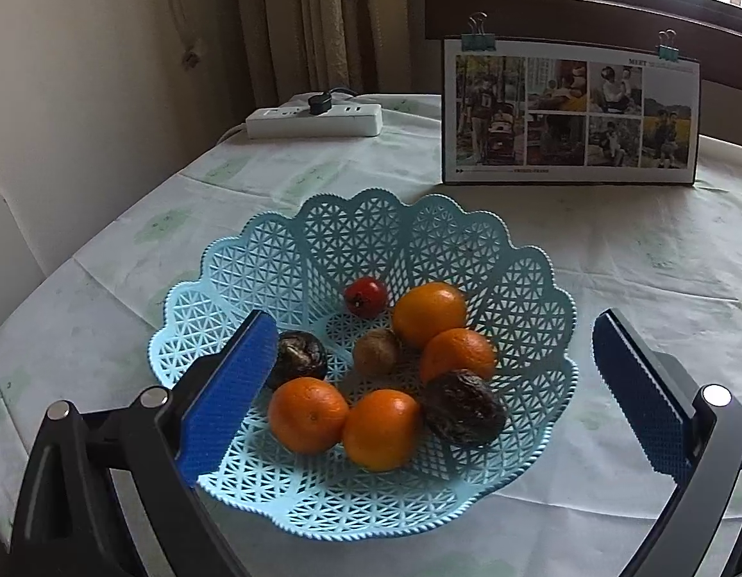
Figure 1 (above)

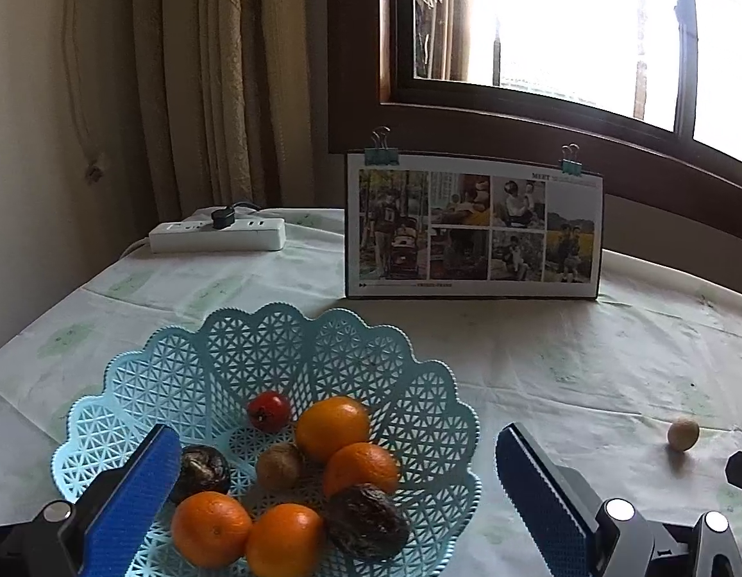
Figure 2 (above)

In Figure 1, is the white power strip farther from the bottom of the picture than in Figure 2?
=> yes
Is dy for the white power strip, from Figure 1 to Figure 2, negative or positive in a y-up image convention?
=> negative
